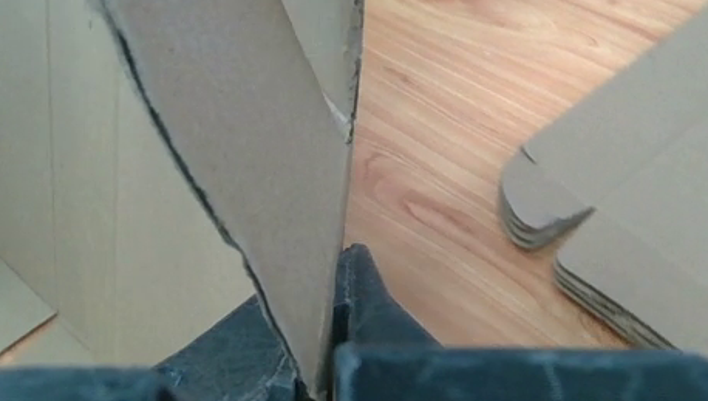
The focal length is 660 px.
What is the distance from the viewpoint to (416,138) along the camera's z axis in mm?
456

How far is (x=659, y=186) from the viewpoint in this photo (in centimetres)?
39.6

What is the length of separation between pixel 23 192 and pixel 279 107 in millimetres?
348

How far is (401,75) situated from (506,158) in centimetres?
11.0

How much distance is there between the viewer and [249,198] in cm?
8.2

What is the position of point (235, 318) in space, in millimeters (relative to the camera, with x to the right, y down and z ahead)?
(-17, 17, 98)

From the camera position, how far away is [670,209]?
1.266 feet

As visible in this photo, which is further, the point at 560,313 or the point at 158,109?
the point at 560,313

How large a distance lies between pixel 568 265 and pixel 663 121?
13.9 centimetres

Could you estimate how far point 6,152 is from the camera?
1.267 ft

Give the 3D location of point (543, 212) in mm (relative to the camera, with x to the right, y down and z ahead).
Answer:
(109, 7, 381)

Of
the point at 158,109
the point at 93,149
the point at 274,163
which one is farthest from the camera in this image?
the point at 93,149

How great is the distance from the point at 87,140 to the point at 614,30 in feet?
1.248

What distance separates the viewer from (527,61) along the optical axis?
486 mm

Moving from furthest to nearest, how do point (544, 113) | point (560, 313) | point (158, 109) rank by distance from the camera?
point (544, 113)
point (560, 313)
point (158, 109)

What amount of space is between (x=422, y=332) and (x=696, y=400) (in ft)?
0.197

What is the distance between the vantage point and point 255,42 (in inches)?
3.46

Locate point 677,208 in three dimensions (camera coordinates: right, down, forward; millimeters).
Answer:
(190, 4, 386)

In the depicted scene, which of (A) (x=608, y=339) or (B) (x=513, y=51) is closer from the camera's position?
(A) (x=608, y=339)

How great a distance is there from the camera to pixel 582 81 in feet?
1.532

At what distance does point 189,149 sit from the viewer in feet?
0.233

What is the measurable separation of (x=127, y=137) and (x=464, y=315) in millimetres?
203

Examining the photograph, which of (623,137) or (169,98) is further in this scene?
(623,137)
